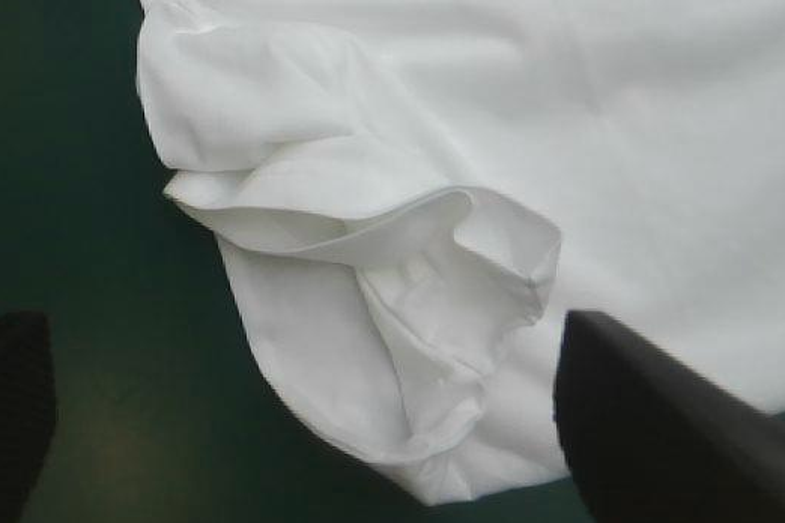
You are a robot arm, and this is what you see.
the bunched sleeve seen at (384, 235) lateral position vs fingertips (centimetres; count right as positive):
2.9
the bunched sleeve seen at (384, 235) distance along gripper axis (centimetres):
14.1
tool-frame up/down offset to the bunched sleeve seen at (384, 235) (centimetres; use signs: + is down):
4.6
